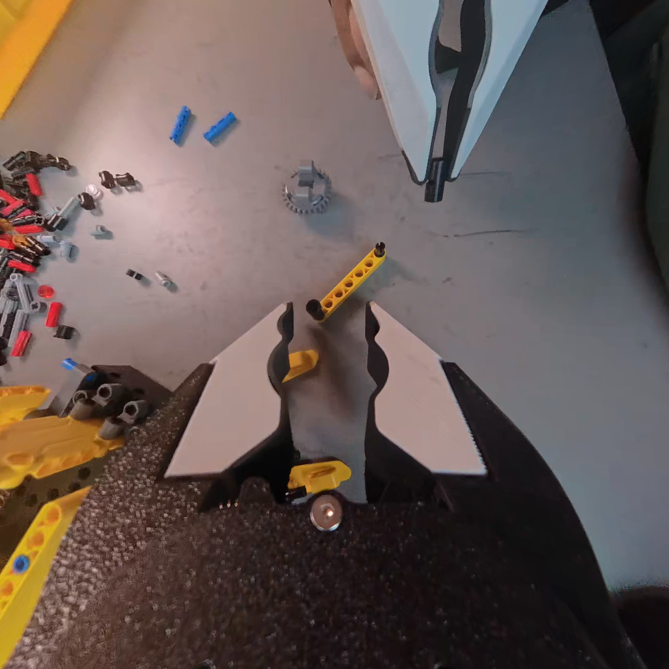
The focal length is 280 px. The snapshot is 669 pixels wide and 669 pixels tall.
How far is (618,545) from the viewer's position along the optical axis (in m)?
0.134

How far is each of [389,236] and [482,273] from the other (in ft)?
0.185

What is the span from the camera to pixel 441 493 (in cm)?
6.2

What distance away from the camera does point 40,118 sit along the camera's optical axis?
0.199 meters

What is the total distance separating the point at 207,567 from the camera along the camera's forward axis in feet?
0.148

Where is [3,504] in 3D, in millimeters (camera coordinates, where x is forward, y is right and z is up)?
(139, -163, -84)

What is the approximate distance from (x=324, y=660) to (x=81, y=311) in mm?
217

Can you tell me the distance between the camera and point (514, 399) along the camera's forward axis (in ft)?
0.483

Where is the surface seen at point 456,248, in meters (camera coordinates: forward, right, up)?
(0.161, 0.070, 0.049)

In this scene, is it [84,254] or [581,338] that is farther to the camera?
[84,254]

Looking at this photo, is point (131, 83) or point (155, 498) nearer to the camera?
point (155, 498)

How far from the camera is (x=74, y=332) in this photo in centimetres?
17.4

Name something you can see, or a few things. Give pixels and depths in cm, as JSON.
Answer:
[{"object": "pin", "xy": [433, 192], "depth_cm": 12.1}, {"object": "grey gear", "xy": [307, 192], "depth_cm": 15.0}]

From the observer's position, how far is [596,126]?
163 mm

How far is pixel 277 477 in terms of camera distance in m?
0.142

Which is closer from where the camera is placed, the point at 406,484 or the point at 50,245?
the point at 406,484

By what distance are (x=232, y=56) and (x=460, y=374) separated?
0.830 feet

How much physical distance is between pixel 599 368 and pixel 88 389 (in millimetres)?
259
